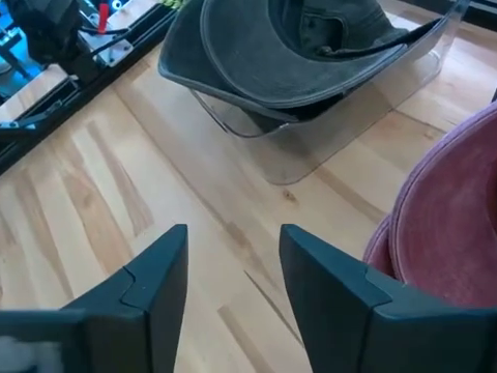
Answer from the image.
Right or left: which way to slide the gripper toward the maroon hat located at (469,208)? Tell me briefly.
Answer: I'd say right.
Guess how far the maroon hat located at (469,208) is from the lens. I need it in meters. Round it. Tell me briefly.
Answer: Estimated at 0.19 m.
